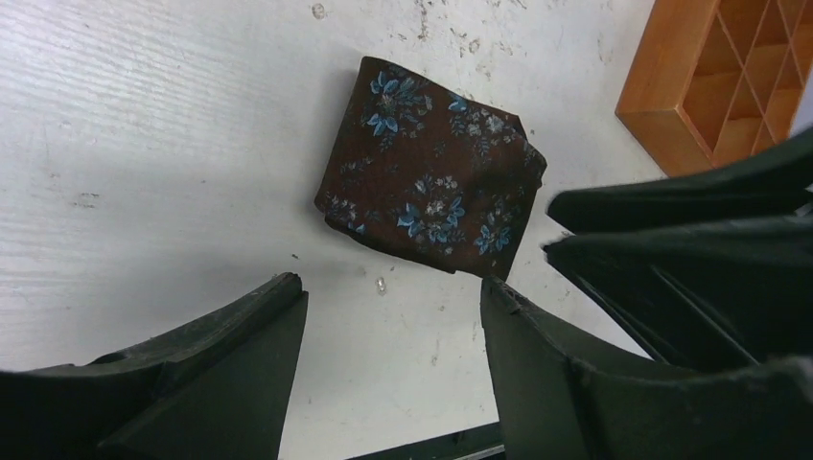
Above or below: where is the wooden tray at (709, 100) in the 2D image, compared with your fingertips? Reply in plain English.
In the 2D image, the wooden tray at (709, 100) is above the fingertips.
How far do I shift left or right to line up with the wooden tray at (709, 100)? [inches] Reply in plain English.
The lateral move that lines the hand up with the wooden tray at (709, 100) is 11.1 in to the right.
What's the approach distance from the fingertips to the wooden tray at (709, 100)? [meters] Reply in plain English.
The forward distance from the fingertips along the approach axis to the wooden tray at (709, 100) is 0.254 m.
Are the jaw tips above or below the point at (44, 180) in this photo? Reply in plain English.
The jaw tips appear below the point at (44, 180) in the photo.
